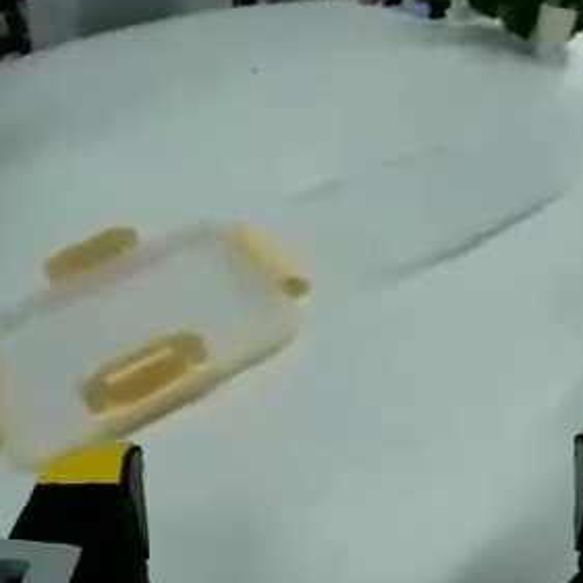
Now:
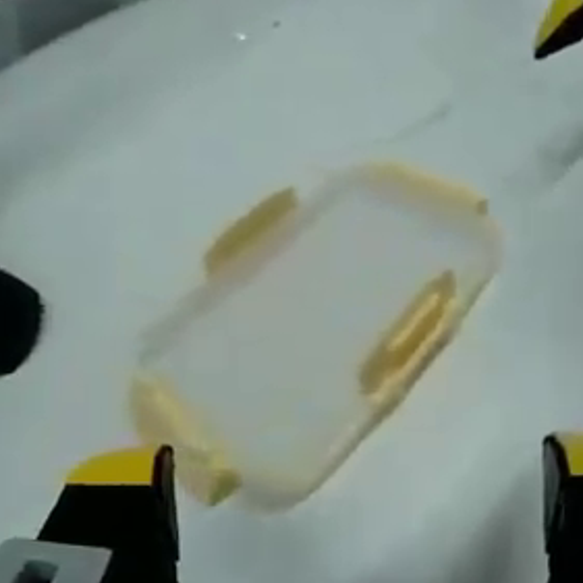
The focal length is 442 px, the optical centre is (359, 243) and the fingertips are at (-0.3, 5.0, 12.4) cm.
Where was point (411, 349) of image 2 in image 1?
[142, 391]
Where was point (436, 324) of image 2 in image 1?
[177, 377]
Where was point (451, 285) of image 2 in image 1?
[199, 347]
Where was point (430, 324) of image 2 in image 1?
[166, 375]
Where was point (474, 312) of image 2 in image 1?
[239, 377]
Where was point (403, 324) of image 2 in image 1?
[122, 366]
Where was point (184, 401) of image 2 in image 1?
out of view
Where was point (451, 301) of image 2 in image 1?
[204, 362]
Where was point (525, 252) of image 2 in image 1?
[326, 337]
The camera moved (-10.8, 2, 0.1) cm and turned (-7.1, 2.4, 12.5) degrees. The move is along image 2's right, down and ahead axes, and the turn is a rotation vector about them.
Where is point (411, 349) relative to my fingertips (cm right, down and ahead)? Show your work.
Match in image 1: (142, 391)
Lens distortion: too large to triangulate
Depth ≈ 16.8 cm
Right of the camera = (x − centre x) × depth ÷ focal length = (411 − 359) × 16.8 ÷ 442 = 2.0 cm
Down from the camera = (y − centre y) × depth ÷ focal length = (349 − 243) × 16.8 ÷ 442 = 4.0 cm
Offset = (right, down, depth) − fingertips = (2.0, 4.0, 16.8) − (-0.3, 5.0, 12.4) = (2.3, -1.0, 4.4) cm
Between the fingers? no
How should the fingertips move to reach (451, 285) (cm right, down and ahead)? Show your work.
Match in image 1: (199, 347)
Lens distortion: significant, but it mostly cancels in the depth
Without the rotation = (199, 347) rotated by (7.1, -2.4, -12.5) degrees = (203, 326)
Disparity in x = 203 − 451 = -248 px
Pixels from centre = 203 − 359 = -156 px
Depth = (focal length × move right − pixels from centre × move ahead) ÷ disparity = (442 × (-10.8) − (-156) × 0.1) ÷ (-248) = (-4773.6 − (-15.6)) ÷ (-248) = -4758 ÷ (-248) = 19.2 cm
Right of the camera = (x − centre x) × depth ÷ focal length = (451 − 359) × 19.2 ÷ 442 = 4.0 cm
Down from the camera = (y − centre y) × depth ÷ focal length = (285 − 243) × 19.2 ÷ 442 = 1.8 cm
Offset = (right, down, depth) − fingertips = (4.0, 1.8, 19.2) − (-0.3, 5.0, 12.4) = (4.3, -3.2, 6.8) cm
Between the fingers? no
